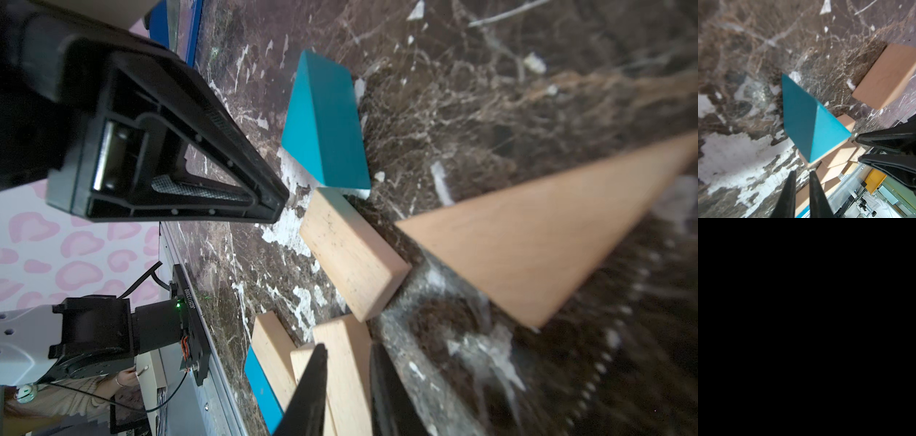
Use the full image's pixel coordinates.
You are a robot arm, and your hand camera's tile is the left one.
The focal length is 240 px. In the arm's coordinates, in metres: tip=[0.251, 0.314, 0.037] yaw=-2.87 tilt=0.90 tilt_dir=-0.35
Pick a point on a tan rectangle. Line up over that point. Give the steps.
Tan rectangle: pixel (351, 256)
Where the gripper would land: (389, 336)
Gap right in the image ≈ -0.008 m
Gap up in the image ≈ 0.035 m
Image right, in the arm's axes = (cos(yaw), sin(yaw)) = (cos(-2.87), sin(-2.87)) = (-0.963, -0.268)
Image up, in the arm's axes = (-sin(yaw), cos(yaw)) = (0.268, -0.963)
Move = gap right × image right + gap up × image up = -0.008 × (-0.963, -0.268) + 0.035 × (0.268, -0.963) = (0.017, -0.032) m
New position = tip + move = (0.251, 0.314) + (0.017, -0.032) = (0.268, 0.282) m
Length of the move = √(0.017² + (-0.032)²) = 0.036 m
Lined up already (within 0.02 m)? 0.036 ≥ 0.02, so no
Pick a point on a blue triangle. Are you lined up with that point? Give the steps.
Blue triangle: pixel (324, 124)
Where the gripper would land: (389, 336)
Gap right in the image ≈ -0.012 m
Gap up in the image ≈ 0.088 m
Image right, in the arm's axes = (cos(yaw), sin(yaw)) = (cos(-2.87), sin(-2.87)) = (-0.963, -0.268)
Image up, in the arm's axes = (-sin(yaw), cos(yaw)) = (0.268, -0.963)
Move = gap right × image right + gap up × image up = -0.012 × (-0.963, -0.268) + 0.088 × (0.268, -0.963) = (0.035, -0.082) m
New position = tip + move = (0.251, 0.314) + (0.035, -0.082) = (0.286, 0.232) m
Length of the move = √(0.035² + (-0.082)²) = 0.089 m
Lined up (within 0.02 m)? 0.089 ≥ 0.02, so no
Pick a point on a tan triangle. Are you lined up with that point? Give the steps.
Tan triangle: pixel (529, 233)
Where the gripper would land: (389, 336)
Gap right in the image ≈ 0.059 m
Gap up in the image ≈ 0.048 m
Image right, in the arm's axes = (cos(yaw), sin(yaw)) = (cos(-2.87), sin(-2.87)) = (-0.963, -0.268)
Image up, in the arm's axes = (-sin(yaw), cos(yaw)) = (0.268, -0.963)
Move = gap right × image right + gap up × image up = 0.059 × (-0.963, -0.268) + 0.048 × (0.268, -0.963) = (-0.044, -0.062) m
New position = tip + move = (0.251, 0.314) + (-0.044, -0.062) = (0.207, 0.252) m
Length of the move = √((-0.044)² + (-0.062)²) = 0.076 m
Lined up (within 0.02 m)? 0.076 ≥ 0.02, so no
